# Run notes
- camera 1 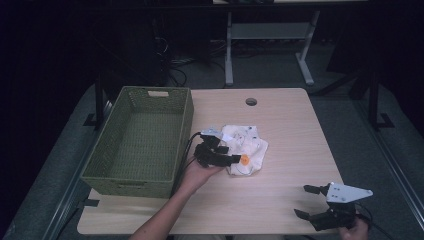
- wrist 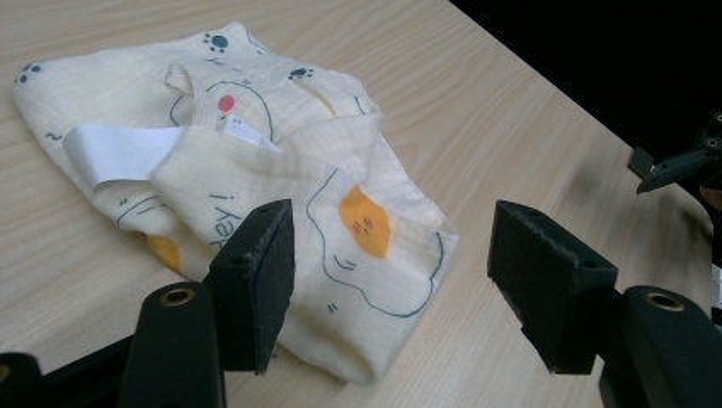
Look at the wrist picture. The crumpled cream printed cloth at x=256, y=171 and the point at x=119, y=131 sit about 5.8 cm from each other.
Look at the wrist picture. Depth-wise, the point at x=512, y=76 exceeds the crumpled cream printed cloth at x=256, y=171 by 19.2 cm.
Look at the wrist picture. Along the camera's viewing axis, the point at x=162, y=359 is 5.2 cm out.
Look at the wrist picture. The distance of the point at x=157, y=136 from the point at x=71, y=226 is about 5.1 cm.
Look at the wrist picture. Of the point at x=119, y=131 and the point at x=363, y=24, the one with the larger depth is the point at x=363, y=24.
